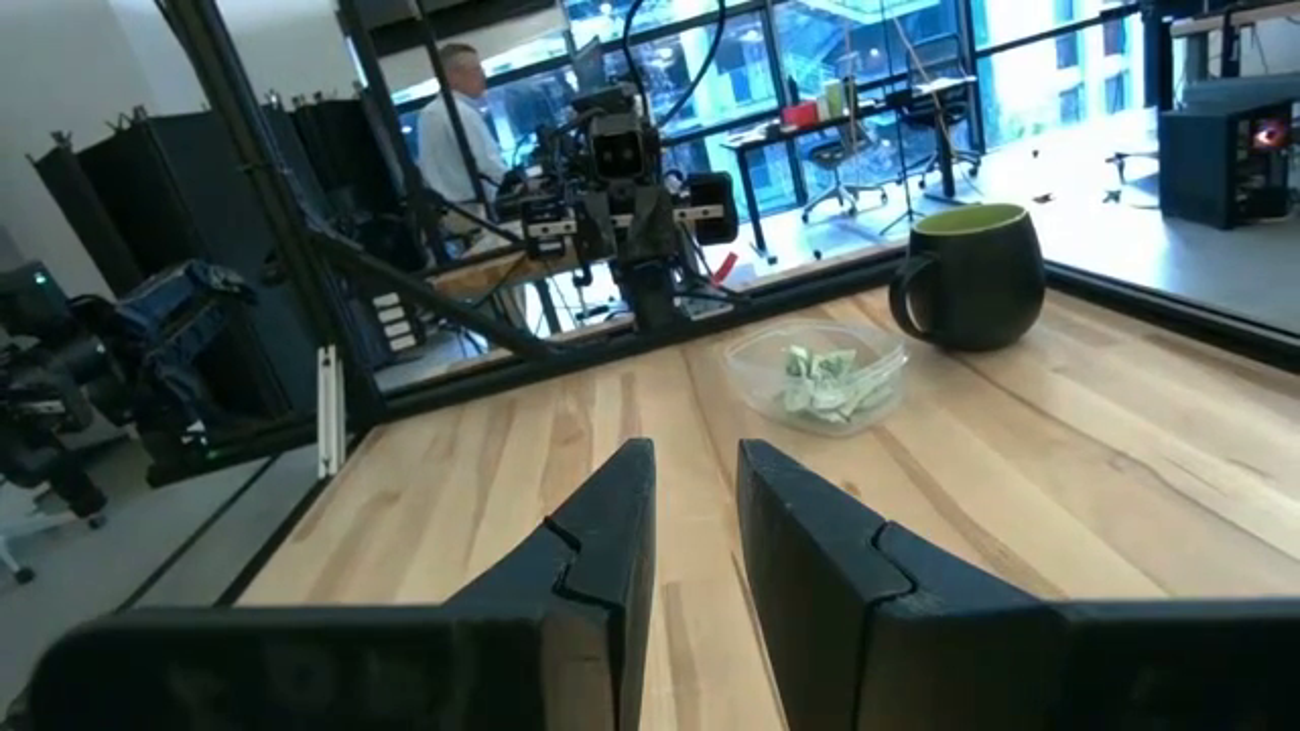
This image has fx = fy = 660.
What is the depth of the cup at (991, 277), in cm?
49.0
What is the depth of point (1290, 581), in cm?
27.2
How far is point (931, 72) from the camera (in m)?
4.350
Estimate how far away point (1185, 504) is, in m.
0.326
